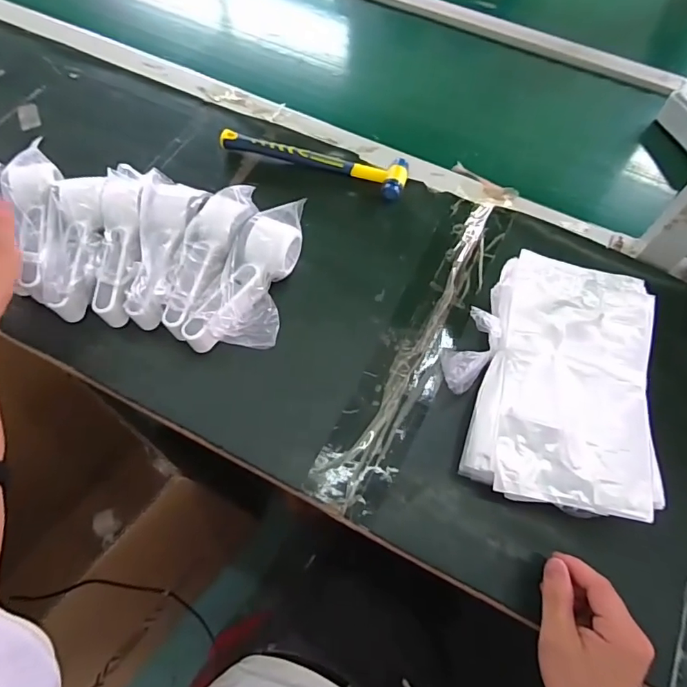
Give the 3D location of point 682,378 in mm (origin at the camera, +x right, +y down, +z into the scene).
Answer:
(369, 38, 510)

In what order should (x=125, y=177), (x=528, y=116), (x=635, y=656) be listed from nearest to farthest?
1. (x=635, y=656)
2. (x=125, y=177)
3. (x=528, y=116)

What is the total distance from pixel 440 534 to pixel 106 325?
408mm

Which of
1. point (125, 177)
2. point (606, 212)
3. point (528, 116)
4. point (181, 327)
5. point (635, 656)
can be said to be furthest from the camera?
point (528, 116)

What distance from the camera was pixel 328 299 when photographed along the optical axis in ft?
1.776

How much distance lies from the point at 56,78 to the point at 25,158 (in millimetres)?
229

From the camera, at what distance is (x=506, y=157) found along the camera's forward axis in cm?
63.5

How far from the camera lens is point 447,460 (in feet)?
1.520

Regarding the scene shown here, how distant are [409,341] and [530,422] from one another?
0.501ft

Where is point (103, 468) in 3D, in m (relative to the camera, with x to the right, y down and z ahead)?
(-0.541, 0.281, 1.097)

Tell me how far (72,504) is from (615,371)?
1092mm

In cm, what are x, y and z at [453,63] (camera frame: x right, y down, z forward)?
(17.9, -45.5, 76.2)

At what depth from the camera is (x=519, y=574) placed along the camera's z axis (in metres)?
0.415

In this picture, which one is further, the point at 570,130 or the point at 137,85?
the point at 137,85

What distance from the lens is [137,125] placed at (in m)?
0.652

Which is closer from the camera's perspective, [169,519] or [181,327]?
[181,327]

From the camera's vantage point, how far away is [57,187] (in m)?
0.533

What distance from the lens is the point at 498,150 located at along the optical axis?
25.32 inches

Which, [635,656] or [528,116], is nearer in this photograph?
[635,656]

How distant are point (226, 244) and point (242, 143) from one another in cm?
18.2

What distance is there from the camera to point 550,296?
0.462m

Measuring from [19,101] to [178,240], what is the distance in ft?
1.285

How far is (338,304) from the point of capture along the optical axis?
1.767 feet
